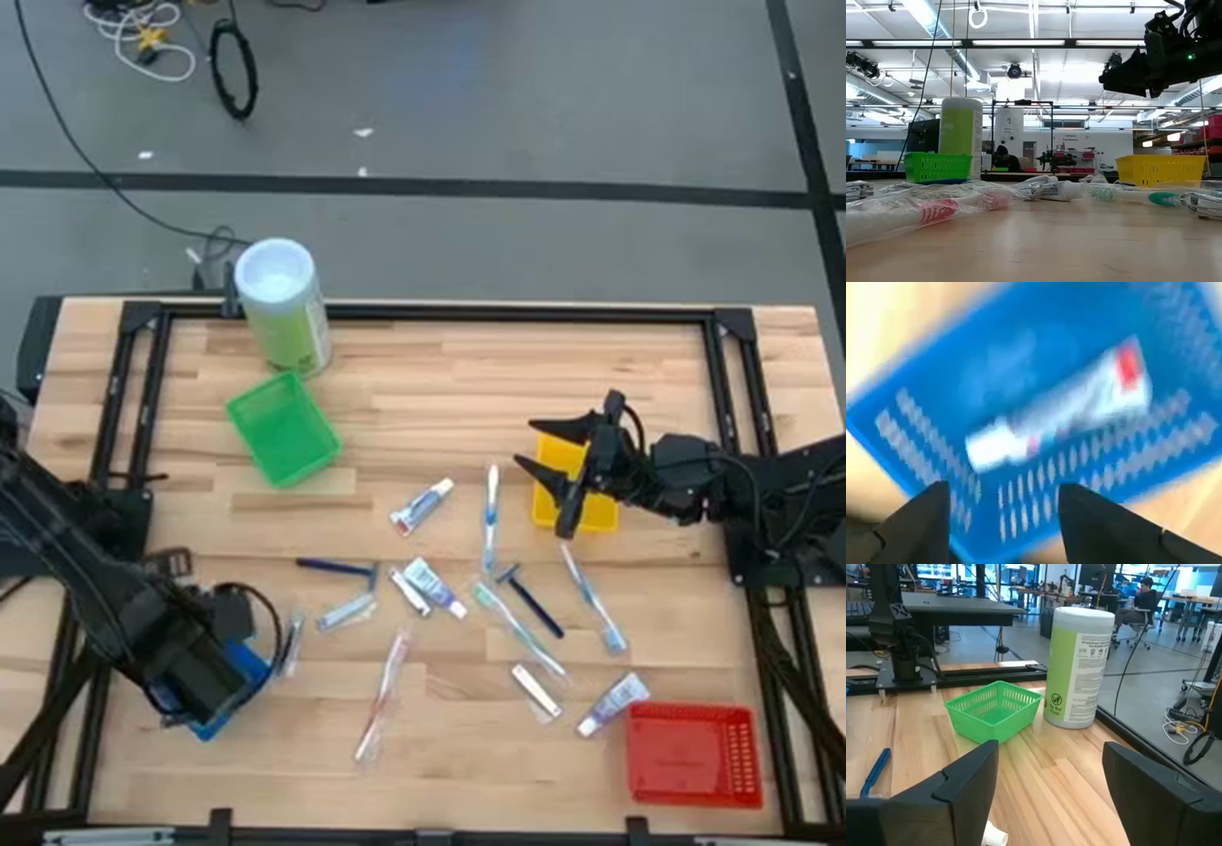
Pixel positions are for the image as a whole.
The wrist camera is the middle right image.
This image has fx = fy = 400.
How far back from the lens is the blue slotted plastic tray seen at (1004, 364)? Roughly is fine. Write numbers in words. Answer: Twenty-one centimetres
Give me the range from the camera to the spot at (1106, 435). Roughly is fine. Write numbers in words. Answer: Twenty-two centimetres
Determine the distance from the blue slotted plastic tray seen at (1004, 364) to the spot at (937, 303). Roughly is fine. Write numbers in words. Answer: Five centimetres
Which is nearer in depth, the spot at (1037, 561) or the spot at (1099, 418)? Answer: The spot at (1099, 418)
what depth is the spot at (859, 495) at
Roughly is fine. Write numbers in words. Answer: Twenty-five centimetres
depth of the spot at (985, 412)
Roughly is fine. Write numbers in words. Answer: Twenty-two centimetres
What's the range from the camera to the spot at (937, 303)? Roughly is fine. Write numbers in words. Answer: Twenty-one centimetres
